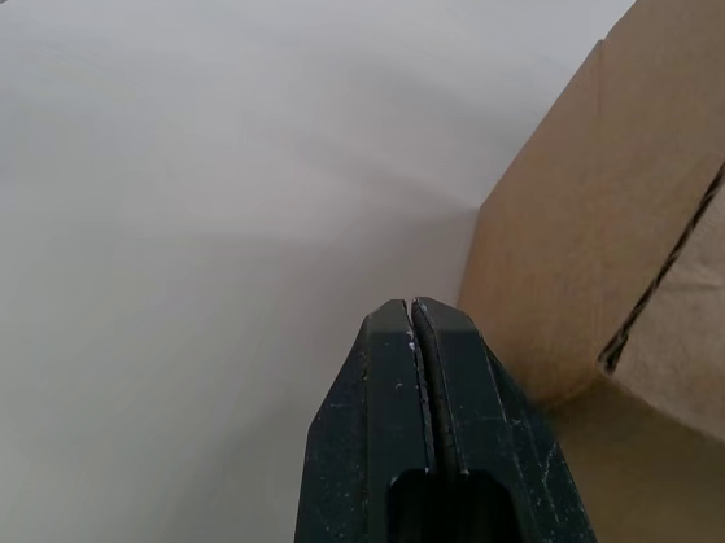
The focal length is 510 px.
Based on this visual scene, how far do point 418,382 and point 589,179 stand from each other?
0.049 metres

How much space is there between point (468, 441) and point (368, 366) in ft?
0.057

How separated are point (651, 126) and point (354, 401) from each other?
0.196 ft

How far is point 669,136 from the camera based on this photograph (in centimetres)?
7.0

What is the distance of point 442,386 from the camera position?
0.065 metres

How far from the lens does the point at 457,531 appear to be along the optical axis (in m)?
0.060

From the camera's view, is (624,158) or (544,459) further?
(624,158)

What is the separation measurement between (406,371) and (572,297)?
1.07 inches

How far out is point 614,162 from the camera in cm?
8.2

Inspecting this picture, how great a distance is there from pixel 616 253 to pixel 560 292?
0.011 m

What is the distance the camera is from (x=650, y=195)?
6.8cm

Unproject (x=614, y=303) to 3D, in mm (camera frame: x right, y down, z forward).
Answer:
(32, 4, 64)

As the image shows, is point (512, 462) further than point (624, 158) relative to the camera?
No

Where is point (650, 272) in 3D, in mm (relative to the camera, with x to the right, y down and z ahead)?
(34, 0, 60)

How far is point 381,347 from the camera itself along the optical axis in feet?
0.237

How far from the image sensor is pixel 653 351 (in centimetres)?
5.8

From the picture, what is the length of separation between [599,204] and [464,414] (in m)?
0.041

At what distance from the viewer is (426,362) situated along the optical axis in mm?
72

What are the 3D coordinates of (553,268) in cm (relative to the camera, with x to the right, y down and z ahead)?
(3.2, 0.0, 8.5)

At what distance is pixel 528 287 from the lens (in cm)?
9.1
